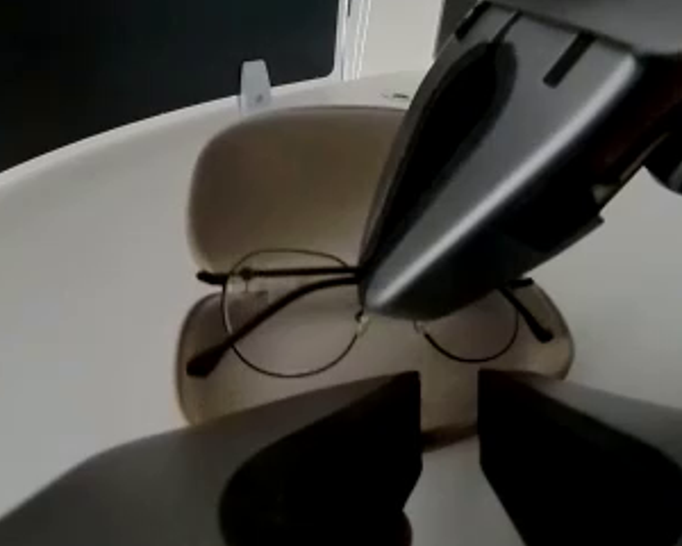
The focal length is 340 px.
<question>please estimate depth for the point at (173, 403)</question>
<answer>6.1 inches.</answer>
<question>Of the point at (153, 365) and the point at (489, 510), which lies nearer to the camera?</question>
<answer>The point at (489, 510).</answer>
<question>Which is nearest the camera out of the point at (669, 58) and the point at (489, 26)?</question>
<answer>The point at (669, 58).</answer>
<question>What's the distance from my viewpoint to the point at (276, 433)?</question>
<answer>2.2 inches.</answer>
<question>Let me check the distance from the point at (153, 365) to the point at (633, 35).</question>
<answer>8.4 inches.</answer>
<question>The point at (173, 403) to the point at (669, 58), how far?</question>
<answer>7.9 inches.</answer>
